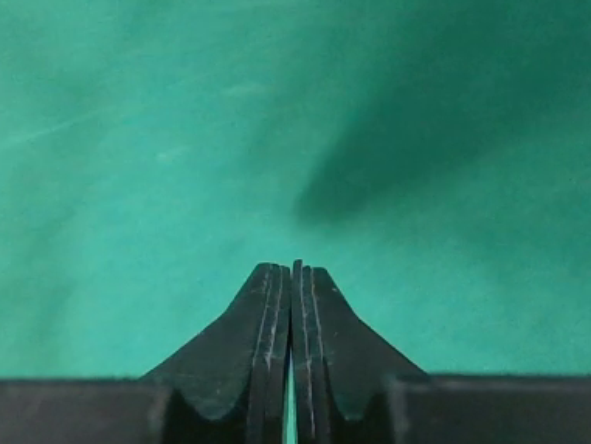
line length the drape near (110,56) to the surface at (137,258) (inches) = 2.6
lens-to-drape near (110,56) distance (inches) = 5.7
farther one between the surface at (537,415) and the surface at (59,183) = surface at (59,183)
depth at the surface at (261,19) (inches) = 5.2
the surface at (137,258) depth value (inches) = 7.3
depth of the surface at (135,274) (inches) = 7.5
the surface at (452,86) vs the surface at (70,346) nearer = surface at (452,86)
